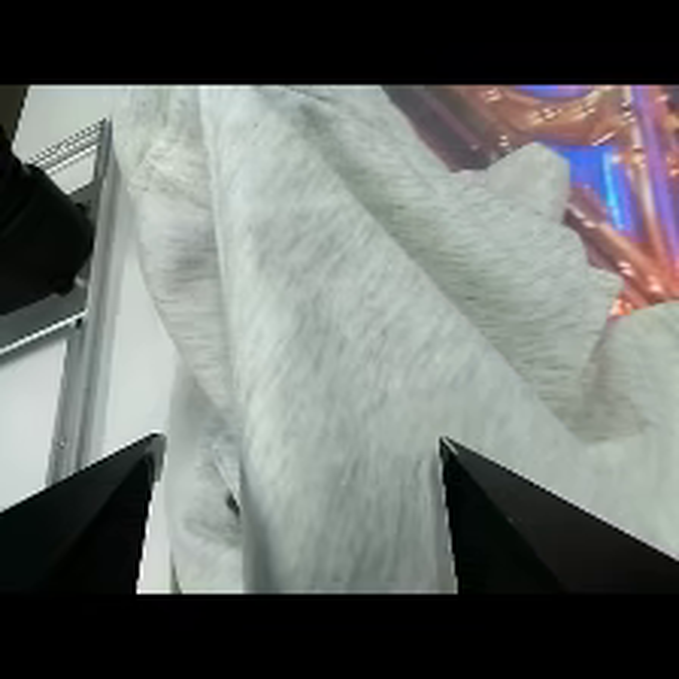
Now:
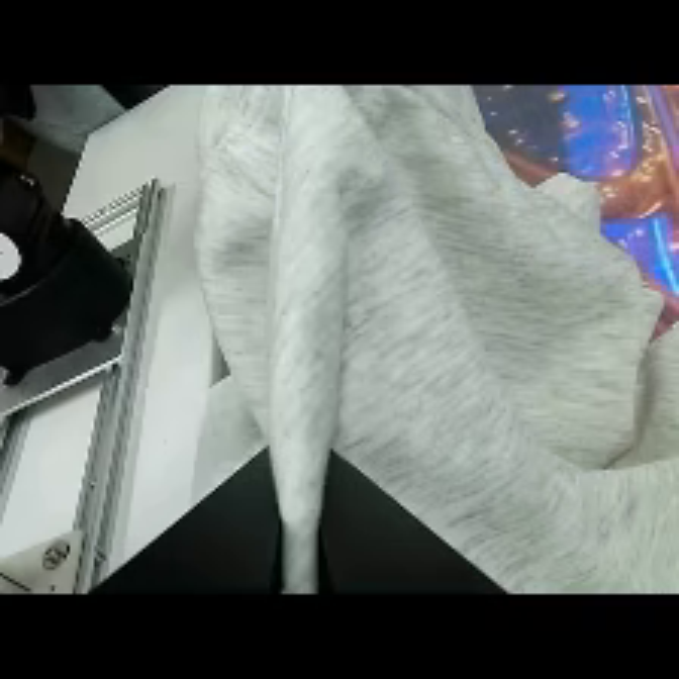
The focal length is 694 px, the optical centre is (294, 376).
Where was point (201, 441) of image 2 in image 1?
[172, 402]
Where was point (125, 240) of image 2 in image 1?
[86, 183]
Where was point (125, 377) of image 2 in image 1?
[91, 334]
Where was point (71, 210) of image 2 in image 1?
[22, 146]
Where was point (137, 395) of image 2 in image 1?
[104, 351]
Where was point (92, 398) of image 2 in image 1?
[59, 351]
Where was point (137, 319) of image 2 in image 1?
[101, 275]
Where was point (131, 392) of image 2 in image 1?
[98, 346]
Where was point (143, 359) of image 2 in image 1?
[108, 315]
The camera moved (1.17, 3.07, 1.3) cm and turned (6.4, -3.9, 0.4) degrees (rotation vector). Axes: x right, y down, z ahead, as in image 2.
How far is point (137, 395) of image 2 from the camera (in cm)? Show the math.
Match in image 1: (104, 351)
Lens distortion: small
With the camera's turn undone = (104, 351) rotated by (-6.4, 3.9, -0.4) degrees = (154, 430)
Parallax in y = 430 - 395 = 35 px
Pixels from centre = 430 - 376 = 54 px
Depth = (focal length * move down - pixels from centre * move ahead) / parallax = (694 * 3.07 - 54 * 1.3) / 35 = (2130.58 - 70.2) / 35 = 2060.38 / 35 = 58.9 cm
